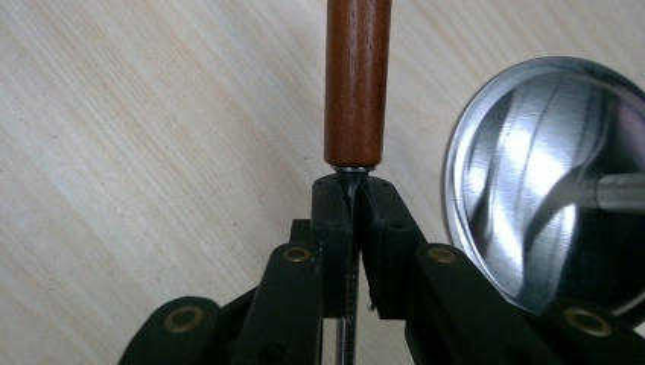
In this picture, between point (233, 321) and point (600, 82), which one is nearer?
point (233, 321)

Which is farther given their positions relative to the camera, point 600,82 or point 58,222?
point 600,82

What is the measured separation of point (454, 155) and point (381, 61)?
0.093 metres

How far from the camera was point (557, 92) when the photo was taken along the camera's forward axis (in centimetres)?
17.0

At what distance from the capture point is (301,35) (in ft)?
0.517

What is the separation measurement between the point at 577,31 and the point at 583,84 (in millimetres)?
33

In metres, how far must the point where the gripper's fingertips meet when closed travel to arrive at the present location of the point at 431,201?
0.066

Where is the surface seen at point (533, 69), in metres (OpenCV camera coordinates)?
(0.110, -0.059, 0.171)

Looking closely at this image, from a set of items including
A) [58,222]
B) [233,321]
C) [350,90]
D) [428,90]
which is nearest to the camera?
[233,321]

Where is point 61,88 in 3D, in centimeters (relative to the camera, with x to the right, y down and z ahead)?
(-11.1, -4.0, 13.9)

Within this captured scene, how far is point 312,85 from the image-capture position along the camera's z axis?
0.157 metres

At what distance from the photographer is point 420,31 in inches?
6.60

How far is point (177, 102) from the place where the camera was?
0.146 meters

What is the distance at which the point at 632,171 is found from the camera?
0.561ft

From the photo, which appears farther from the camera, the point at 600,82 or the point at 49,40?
the point at 600,82

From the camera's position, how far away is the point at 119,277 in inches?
5.40

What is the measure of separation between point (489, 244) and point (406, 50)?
4.10 inches

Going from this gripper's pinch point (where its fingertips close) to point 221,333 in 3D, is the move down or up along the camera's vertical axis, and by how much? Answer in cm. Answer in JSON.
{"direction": "down", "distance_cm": 2.0}

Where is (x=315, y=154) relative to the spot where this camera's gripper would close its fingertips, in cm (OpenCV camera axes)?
(-1.2, -1.9, 4.2)

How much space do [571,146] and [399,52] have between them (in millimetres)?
101

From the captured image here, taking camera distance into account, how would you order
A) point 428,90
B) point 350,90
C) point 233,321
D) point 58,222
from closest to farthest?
point 233,321
point 350,90
point 58,222
point 428,90

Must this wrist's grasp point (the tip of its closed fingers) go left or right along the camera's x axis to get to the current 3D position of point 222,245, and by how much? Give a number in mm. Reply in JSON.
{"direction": "left", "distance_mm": 52}

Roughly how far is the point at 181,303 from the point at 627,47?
25.3 cm

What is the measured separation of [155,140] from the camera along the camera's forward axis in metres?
0.144

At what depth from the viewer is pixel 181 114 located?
0.480 feet

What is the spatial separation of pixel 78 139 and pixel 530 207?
0.694ft

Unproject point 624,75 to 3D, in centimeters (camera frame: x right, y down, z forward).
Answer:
(16.4, -5.8, 17.8)
